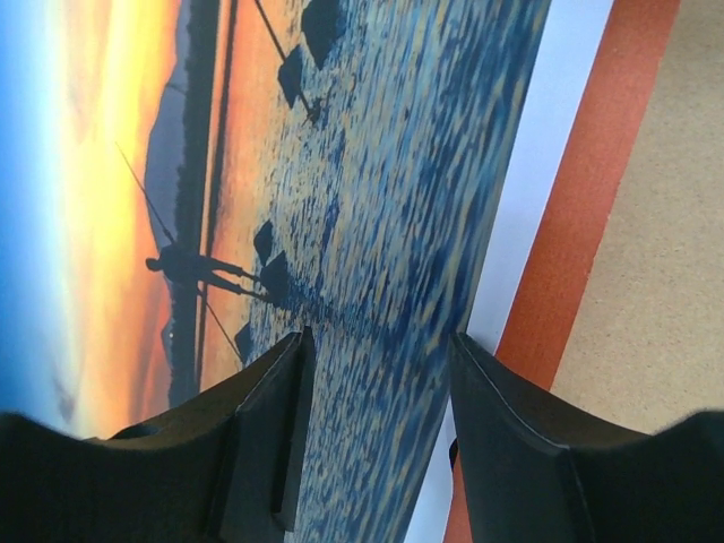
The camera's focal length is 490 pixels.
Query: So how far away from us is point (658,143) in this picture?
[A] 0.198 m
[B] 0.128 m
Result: B
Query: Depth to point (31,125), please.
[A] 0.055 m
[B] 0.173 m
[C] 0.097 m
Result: B
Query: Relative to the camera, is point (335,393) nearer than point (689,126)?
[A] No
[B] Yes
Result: A
